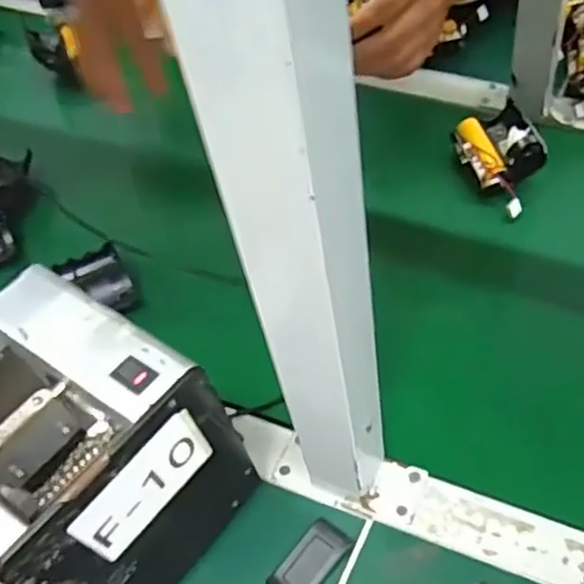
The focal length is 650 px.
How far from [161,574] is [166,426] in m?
0.12

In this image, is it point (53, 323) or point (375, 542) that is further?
point (375, 542)

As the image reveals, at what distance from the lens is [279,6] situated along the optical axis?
0.18 m

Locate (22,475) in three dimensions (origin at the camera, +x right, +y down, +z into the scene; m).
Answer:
(-0.136, 0.096, 0.351)

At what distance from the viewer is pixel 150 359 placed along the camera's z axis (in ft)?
1.08

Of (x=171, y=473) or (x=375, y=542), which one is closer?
(x=171, y=473)

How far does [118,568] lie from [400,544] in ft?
0.55

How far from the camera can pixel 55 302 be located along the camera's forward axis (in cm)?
36.7

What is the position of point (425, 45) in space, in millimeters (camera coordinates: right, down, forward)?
(121, -214, 599)

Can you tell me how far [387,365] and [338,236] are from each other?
0.29m

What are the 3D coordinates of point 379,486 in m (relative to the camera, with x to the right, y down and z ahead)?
(0.058, 0.130, 0.419)

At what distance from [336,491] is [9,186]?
16.47 inches

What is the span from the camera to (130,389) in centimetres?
32.2

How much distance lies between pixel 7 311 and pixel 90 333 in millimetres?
50

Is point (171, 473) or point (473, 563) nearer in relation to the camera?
point (171, 473)

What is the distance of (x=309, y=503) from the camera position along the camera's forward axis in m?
0.42

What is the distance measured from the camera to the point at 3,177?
64.9 cm

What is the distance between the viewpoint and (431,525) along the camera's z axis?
1.304 ft

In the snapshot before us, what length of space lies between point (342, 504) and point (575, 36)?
0.54 meters

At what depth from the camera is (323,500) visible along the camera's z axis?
16.63 inches

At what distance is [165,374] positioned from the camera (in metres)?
0.33
